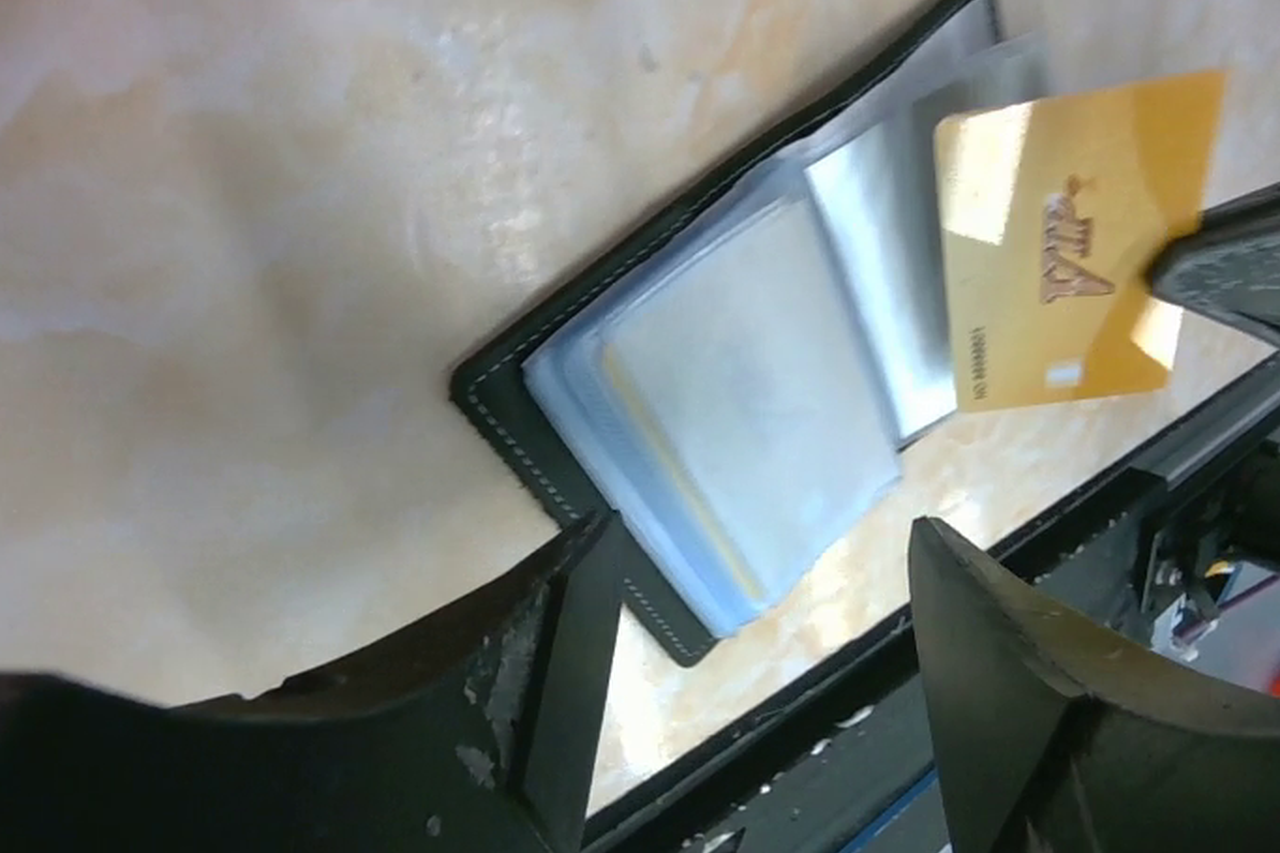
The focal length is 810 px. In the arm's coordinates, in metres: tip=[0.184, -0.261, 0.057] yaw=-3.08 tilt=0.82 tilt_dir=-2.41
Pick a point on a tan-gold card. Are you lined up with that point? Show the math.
Tan-gold card: pixel (1071, 171)
Going straight down, the gripper lands at: (661, 477)
Offset right in the picture ≈ 0.075 m
Offset up in the picture ≈ 0.062 m
Picture right, in the arm's axes = (cos(yaw), sin(yaw)) = (cos(-3.08), sin(-3.08)) = (-0.998, -0.062)
Picture up, in the arm's axes = (-sin(yaw), cos(yaw)) = (0.062, -0.998)
Move = offset right × picture right + offset up × picture up = 0.075 × (-0.998, -0.062) + 0.062 × (0.062, -0.998) = (-0.071, -0.067) m
New position = tip + move = (0.184, -0.261) + (-0.071, -0.067) = (0.113, -0.328) m
Distance to move = √((-0.071)² + (-0.067)²) = 0.098 m
Lined up (within 0.02 m)? 0.098 ≥ 0.02, so no
